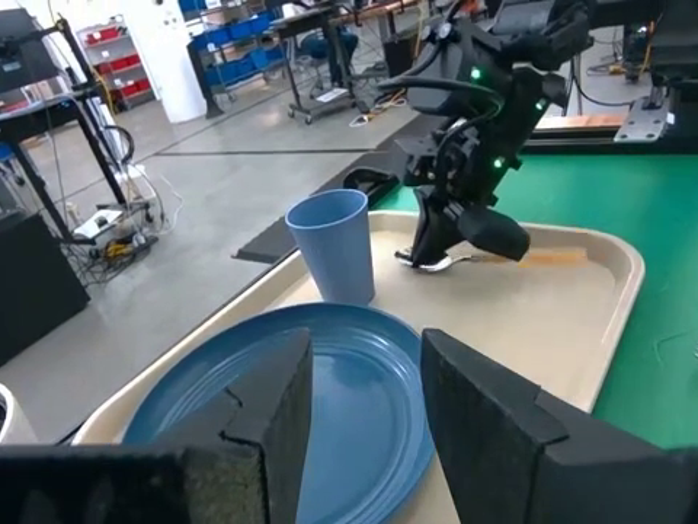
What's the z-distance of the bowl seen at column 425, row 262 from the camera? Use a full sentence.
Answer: The picture puts the bowl seen at column 425, row 262 at a depth of 52.2cm.
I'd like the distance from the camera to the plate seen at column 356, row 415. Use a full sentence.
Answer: Measured from the camera, the plate seen at column 356, row 415 is 36.6cm away.
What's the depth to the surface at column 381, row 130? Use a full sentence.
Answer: Along the camera's viewing axis, the surface at column 381, row 130 is 382.9cm out.
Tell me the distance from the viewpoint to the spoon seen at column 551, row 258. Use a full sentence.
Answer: Along the camera's viewing axis, the spoon seen at column 551, row 258 is 49.8cm out.
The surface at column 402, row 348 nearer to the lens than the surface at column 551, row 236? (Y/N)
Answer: Y
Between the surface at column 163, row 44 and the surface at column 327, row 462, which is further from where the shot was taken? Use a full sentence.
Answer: Checking the surface at column 327, row 462 against the surface at column 163, row 44, the farther from the camera turns out to be the surface at column 163, row 44.
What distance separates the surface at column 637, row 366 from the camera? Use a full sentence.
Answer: The distance from the camera to the surface at column 637, row 366 is 36.6cm.
